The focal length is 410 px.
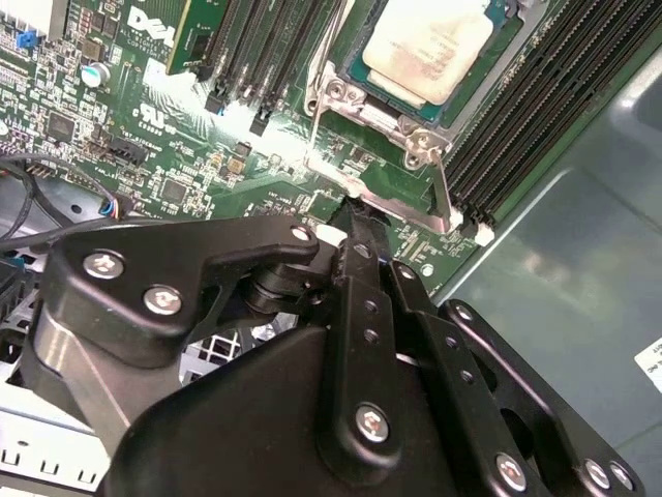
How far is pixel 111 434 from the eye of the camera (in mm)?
62

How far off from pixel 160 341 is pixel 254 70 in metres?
0.144

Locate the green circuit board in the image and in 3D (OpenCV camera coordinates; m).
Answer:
(208, 155), at (-0.060, -0.045, 0.203)

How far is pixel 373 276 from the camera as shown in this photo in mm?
116

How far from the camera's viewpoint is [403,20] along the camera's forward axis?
162 mm

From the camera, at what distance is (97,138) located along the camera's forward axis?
196mm

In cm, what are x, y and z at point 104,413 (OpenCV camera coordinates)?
(-3.5, 2.6, 6.3)

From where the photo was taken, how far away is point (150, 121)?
7.60 inches

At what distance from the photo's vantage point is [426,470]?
0.219ft

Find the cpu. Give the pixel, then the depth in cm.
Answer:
(429, 47), 16.7 cm

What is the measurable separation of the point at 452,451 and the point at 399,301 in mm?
47

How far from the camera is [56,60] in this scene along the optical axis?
178 mm

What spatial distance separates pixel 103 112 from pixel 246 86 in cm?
7.1

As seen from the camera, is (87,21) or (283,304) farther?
(87,21)

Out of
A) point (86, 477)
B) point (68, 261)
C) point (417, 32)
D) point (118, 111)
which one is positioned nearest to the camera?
point (68, 261)

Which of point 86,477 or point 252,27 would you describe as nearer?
point 252,27

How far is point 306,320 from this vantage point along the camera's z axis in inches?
4.37

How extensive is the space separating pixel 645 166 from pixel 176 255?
17.8cm

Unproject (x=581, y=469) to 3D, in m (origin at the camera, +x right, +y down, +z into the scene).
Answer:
(0.049, 0.043, 0.078)
